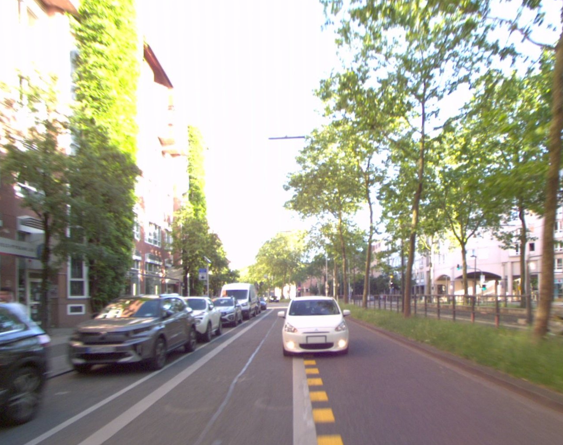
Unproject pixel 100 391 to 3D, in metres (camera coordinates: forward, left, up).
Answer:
(7.25, 3.30, -3.11)

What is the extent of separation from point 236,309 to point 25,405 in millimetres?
15399

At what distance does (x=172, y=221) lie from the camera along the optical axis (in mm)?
41094

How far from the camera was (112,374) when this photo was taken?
29.1 ft

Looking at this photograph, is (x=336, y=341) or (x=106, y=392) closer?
(x=106, y=392)

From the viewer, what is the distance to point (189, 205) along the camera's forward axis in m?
37.0

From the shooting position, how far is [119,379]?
26.8 ft

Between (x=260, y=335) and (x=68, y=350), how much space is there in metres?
8.85

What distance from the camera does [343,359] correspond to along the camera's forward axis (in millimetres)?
9276

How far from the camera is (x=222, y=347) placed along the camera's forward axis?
12760 millimetres

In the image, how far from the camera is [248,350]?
11950mm

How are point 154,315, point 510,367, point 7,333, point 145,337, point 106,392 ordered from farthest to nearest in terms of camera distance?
1. point 154,315
2. point 145,337
3. point 106,392
4. point 510,367
5. point 7,333

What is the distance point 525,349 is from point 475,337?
1.74 meters

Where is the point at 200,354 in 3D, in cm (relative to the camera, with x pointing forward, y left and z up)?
(1122, 228, -380)

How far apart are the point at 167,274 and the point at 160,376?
99.9ft

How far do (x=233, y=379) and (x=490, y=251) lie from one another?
2664 inches

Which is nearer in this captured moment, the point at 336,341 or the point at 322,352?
the point at 336,341

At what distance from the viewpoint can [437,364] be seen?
26.6 ft

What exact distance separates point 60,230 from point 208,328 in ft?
25.6

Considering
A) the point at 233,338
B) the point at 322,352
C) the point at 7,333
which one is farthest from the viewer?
the point at 233,338

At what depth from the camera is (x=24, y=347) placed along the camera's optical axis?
5405 mm

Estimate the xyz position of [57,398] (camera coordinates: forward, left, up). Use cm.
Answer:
(685, 383, -303)

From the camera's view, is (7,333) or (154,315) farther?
(154,315)
